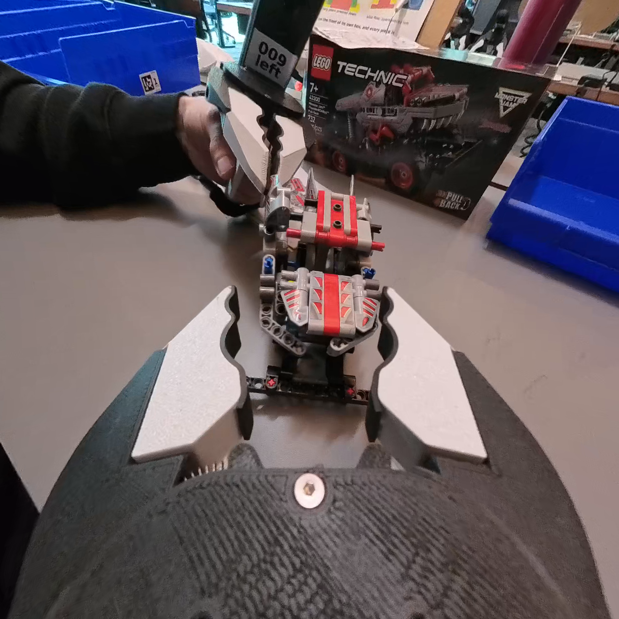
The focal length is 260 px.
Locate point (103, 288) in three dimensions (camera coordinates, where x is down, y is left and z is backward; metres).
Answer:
(-0.018, 0.176, -0.222)

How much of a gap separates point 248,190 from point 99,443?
0.233 m

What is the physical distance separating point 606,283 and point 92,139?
0.535 meters

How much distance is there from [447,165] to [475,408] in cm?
33.6

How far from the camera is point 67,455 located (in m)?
0.146

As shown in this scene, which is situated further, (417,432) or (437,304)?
(437,304)

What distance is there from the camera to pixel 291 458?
154 millimetres

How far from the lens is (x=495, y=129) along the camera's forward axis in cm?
26.9

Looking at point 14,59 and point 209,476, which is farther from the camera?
point 14,59

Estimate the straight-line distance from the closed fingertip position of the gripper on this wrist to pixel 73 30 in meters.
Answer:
0.785

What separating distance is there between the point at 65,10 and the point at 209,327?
2.668ft

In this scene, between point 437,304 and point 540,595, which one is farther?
point 437,304

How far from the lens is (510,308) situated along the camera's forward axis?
0.244 m

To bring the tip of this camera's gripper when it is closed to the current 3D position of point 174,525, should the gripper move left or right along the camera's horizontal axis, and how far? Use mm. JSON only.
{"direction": "left", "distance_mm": 23}

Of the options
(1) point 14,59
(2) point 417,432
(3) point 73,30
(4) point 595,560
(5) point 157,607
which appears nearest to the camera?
(5) point 157,607

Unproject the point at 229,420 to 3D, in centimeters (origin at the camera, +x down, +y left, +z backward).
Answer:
(2.9, 2.1, -6.8)

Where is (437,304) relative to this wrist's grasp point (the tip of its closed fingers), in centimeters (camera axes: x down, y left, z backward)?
(0.9, -11.8, -8.8)

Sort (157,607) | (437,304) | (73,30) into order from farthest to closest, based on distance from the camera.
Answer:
(73,30) > (437,304) > (157,607)

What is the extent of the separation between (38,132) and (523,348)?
0.485 metres

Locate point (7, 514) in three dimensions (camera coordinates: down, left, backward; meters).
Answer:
(0.121, 0.178, -0.153)

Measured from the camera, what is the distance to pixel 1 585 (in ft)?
0.531

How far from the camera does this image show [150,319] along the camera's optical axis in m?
0.207

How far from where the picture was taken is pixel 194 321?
0.101 m

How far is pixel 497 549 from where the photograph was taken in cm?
4.3

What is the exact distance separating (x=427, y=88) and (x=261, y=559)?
39.0cm

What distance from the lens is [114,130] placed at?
0.255 m

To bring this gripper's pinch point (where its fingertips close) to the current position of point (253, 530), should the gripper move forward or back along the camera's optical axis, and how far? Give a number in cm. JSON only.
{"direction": "back", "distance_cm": 10.8}
